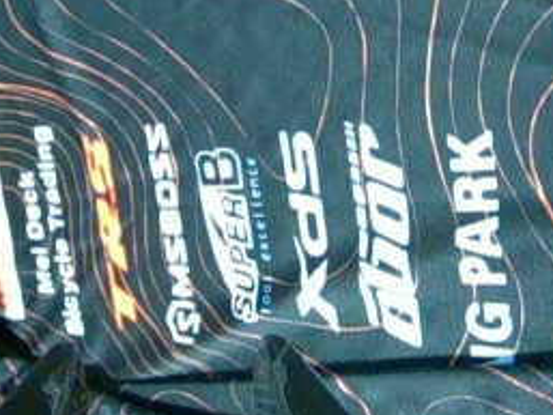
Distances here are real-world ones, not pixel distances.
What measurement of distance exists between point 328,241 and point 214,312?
57 millimetres

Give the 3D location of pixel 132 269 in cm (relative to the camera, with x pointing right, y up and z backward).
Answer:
(-5.9, -2.5, -28.2)

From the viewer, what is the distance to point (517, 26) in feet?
0.645

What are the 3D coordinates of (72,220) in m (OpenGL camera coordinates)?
(-0.087, -0.006, -0.290)

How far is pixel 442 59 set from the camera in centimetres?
20.8

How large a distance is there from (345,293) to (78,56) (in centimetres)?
13.6

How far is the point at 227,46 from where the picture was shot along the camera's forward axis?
9.31 inches

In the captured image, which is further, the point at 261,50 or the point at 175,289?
the point at 175,289

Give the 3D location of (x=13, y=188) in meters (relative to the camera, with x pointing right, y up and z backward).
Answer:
(-0.118, 0.008, -0.302)

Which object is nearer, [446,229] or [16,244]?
[446,229]

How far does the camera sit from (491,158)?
21.0 cm

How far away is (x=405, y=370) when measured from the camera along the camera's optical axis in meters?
0.240

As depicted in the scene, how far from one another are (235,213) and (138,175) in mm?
44

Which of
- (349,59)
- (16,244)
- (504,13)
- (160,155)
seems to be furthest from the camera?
(16,244)

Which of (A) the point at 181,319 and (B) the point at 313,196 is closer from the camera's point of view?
(B) the point at 313,196

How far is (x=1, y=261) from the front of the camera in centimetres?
31.8

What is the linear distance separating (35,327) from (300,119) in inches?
6.70

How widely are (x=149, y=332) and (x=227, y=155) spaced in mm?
86

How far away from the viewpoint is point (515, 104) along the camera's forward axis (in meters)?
0.204

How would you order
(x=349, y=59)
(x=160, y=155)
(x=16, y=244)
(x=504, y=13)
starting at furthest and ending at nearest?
(x=16, y=244) > (x=160, y=155) > (x=349, y=59) > (x=504, y=13)

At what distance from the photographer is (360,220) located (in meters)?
0.233

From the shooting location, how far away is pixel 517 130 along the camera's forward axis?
205mm
